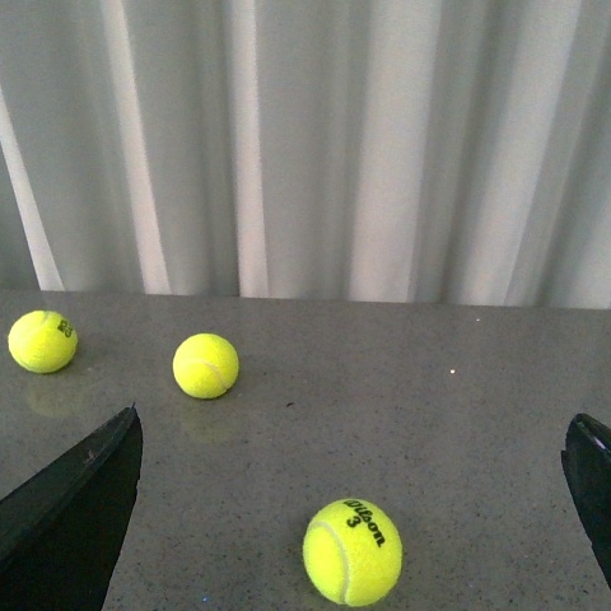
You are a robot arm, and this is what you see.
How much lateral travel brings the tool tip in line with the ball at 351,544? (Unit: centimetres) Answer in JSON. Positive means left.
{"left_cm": -2.3}
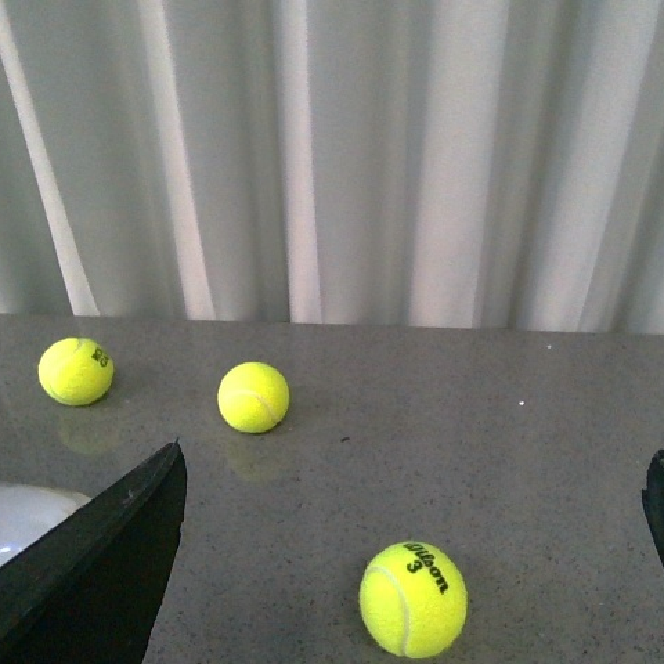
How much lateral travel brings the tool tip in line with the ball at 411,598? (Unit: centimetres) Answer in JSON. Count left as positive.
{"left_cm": -2.1}
